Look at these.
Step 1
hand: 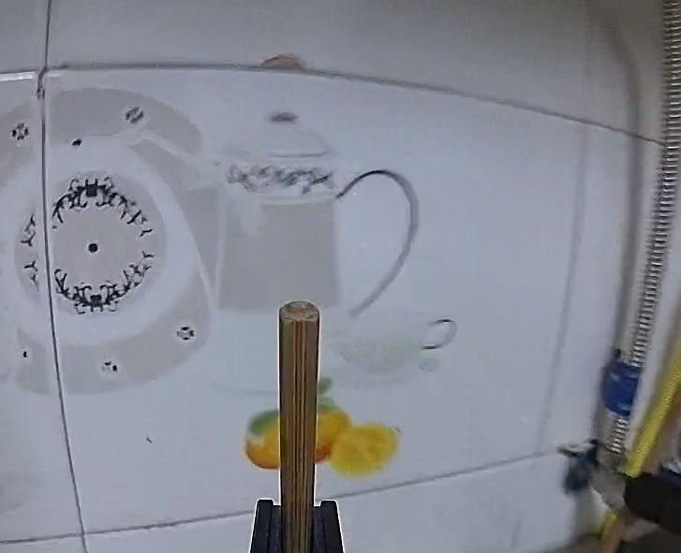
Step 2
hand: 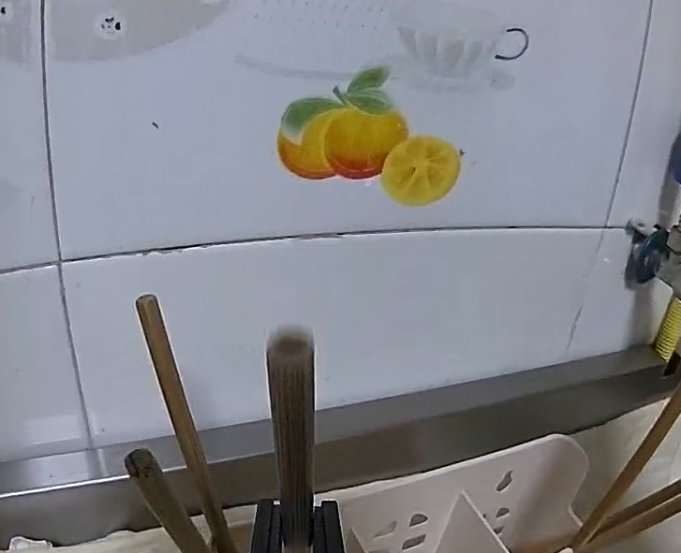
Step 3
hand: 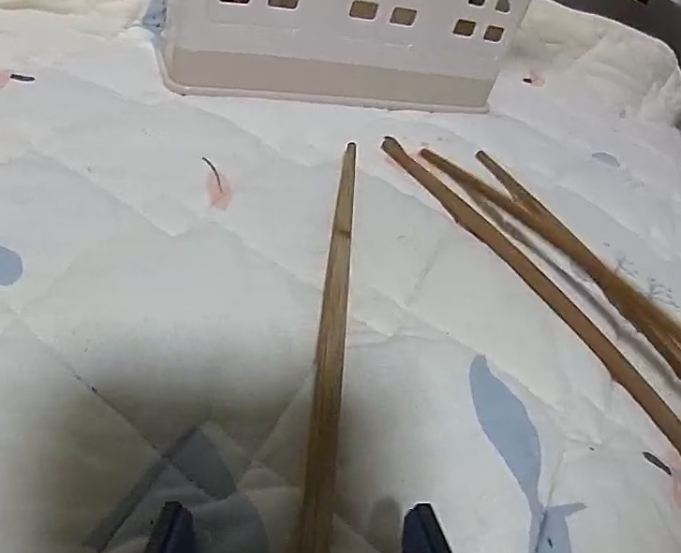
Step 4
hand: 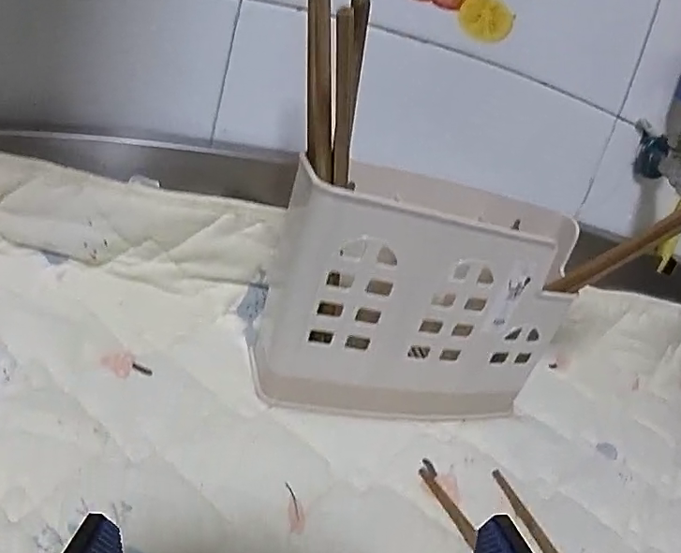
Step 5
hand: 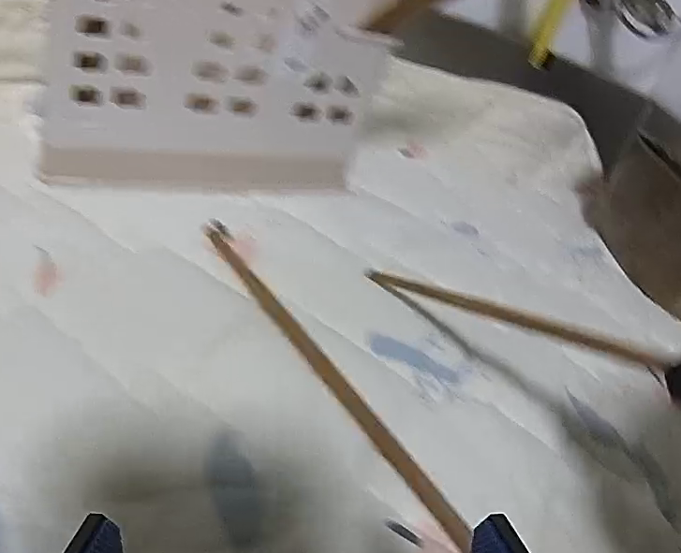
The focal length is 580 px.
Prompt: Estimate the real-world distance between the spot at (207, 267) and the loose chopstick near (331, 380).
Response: 8.4 centimetres

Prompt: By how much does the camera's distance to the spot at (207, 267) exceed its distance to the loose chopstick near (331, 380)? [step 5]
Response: 3.6 centimetres

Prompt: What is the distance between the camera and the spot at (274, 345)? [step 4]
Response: 33.4 centimetres

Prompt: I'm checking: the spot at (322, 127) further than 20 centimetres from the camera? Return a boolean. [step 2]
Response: true

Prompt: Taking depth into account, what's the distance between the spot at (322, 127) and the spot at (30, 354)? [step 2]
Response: 17.4 centimetres

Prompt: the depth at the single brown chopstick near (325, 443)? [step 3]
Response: 14.4 centimetres

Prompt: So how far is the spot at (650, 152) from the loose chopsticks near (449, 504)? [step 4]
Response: 38.1 centimetres

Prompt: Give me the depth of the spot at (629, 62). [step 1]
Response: 37.6 centimetres

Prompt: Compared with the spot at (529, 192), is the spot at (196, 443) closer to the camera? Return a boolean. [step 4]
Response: true

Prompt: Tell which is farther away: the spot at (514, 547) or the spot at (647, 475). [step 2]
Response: the spot at (647, 475)

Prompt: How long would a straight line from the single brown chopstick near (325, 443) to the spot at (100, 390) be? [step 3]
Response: 6.0 centimetres

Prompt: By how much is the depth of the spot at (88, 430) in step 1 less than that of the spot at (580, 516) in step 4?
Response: 5.5 centimetres

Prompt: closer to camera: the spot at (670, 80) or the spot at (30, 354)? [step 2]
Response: the spot at (30, 354)

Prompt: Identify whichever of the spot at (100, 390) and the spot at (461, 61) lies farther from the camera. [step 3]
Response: the spot at (461, 61)

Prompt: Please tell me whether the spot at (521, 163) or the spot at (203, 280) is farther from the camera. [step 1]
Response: the spot at (521, 163)

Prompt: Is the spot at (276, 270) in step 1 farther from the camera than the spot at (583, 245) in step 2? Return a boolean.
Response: false

